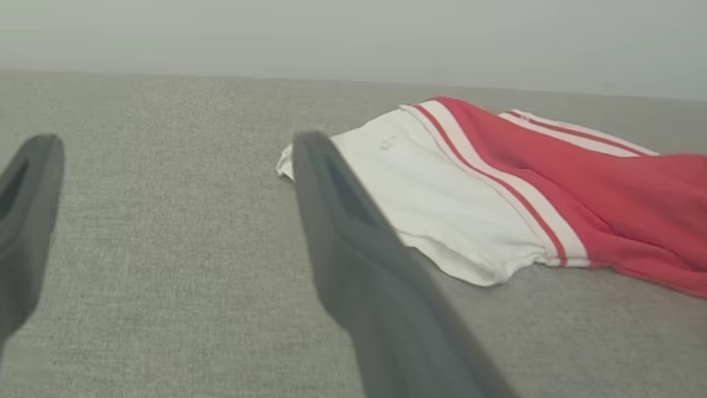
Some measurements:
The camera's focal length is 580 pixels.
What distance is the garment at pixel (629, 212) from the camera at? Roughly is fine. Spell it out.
Thirty-four centimetres.
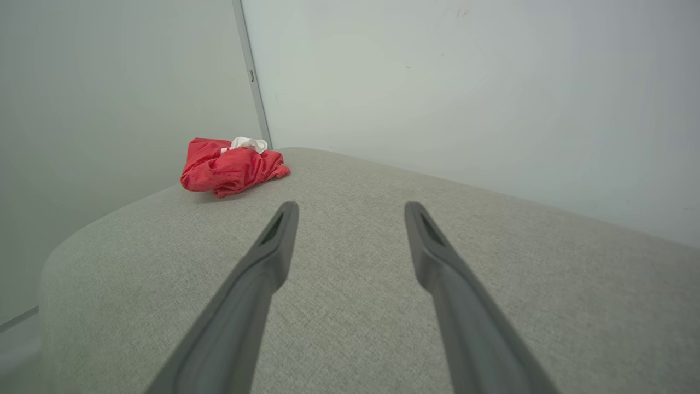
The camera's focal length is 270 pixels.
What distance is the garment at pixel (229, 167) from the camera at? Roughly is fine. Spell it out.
Thirty-nine centimetres.
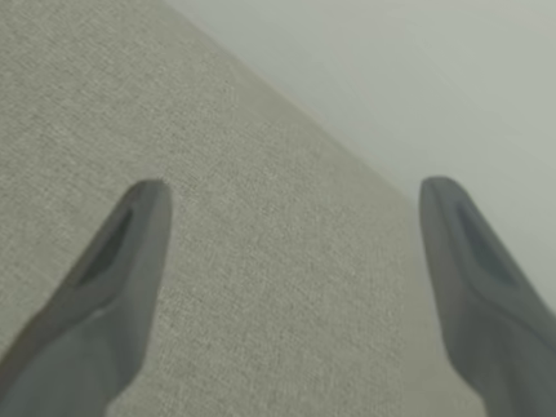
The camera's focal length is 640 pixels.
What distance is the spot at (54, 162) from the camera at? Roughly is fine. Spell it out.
Twenty-seven centimetres.
